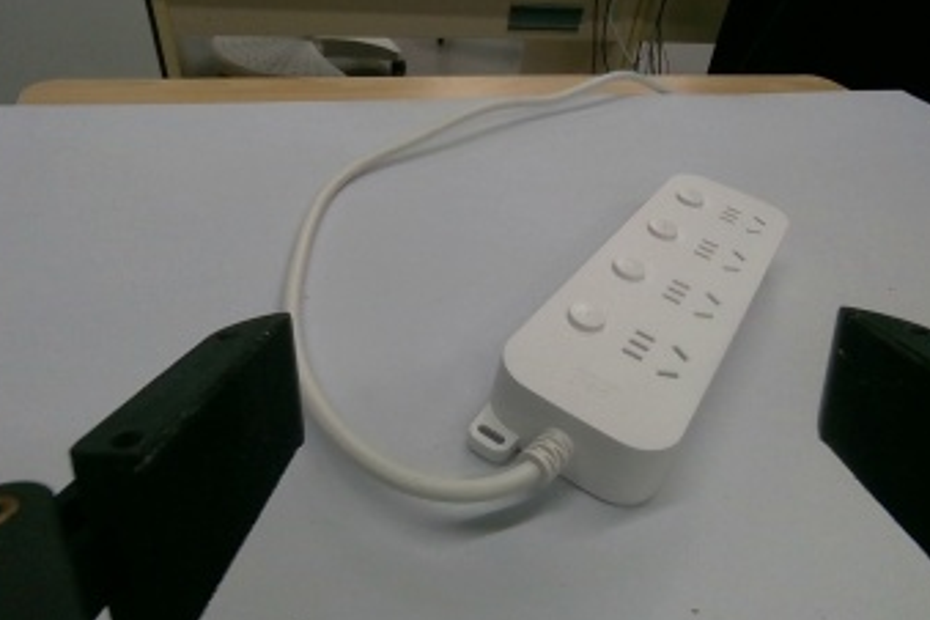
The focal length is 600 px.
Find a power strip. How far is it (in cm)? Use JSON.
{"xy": [610, 360], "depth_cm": 21.2}
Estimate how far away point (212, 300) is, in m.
0.250
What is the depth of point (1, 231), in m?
0.266
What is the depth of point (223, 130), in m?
0.360
